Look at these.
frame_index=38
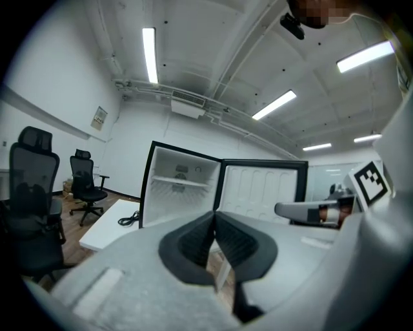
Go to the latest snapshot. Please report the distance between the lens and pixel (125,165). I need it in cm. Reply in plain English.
Estimated at 240 cm.
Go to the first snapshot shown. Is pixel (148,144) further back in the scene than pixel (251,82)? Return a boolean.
True
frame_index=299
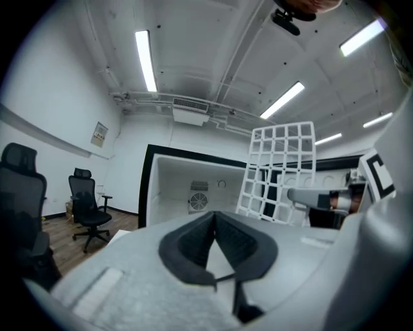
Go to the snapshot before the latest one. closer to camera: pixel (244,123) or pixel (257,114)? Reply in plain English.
Pixel (257,114), I think.
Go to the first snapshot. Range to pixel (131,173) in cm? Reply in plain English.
245 cm from the camera.
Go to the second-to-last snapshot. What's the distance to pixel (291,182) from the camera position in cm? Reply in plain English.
The camera is 31 cm from pixel (291,182).
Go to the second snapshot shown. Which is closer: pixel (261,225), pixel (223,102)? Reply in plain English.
Pixel (261,225) is the nearer one.
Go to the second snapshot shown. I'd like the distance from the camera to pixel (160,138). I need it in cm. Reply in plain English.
Estimated at 265 cm.
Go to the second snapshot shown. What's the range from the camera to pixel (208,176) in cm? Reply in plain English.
Approximately 49 cm.
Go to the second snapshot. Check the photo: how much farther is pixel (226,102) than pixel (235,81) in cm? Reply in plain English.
Pixel (226,102) is farther by 70 cm.
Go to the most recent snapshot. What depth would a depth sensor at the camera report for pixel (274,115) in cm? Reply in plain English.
It's roughly 286 cm from the lens.
